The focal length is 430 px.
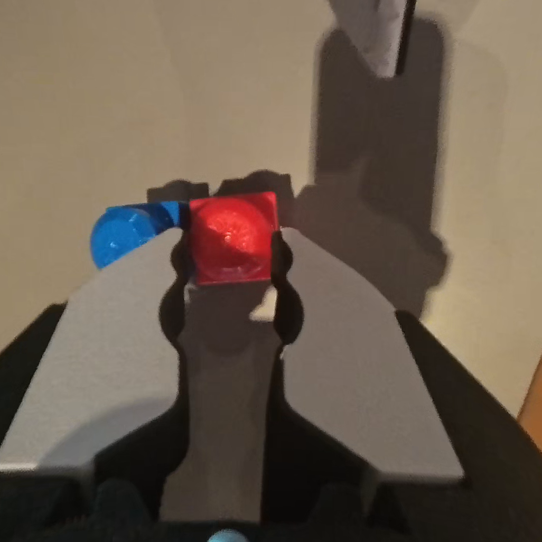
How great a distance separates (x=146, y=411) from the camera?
6.9 centimetres

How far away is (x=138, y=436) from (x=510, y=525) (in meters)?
0.053

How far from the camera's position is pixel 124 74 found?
0.195 meters

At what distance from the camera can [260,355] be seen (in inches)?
7.79

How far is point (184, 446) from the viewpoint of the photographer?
0.075 meters

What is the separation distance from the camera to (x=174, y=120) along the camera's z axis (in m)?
0.193

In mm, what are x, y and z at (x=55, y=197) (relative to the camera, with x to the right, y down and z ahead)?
(-113, -38, 208)

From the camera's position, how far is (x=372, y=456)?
67 millimetres

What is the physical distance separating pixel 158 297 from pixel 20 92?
0.181 m

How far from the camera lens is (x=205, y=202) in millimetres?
149

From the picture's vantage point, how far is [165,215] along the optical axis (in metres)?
0.153

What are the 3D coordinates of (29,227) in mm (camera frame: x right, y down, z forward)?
(-130, -23, 212)

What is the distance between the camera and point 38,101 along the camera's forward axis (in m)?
0.204

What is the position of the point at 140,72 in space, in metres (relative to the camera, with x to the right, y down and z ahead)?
(-0.063, -0.094, 0.193)
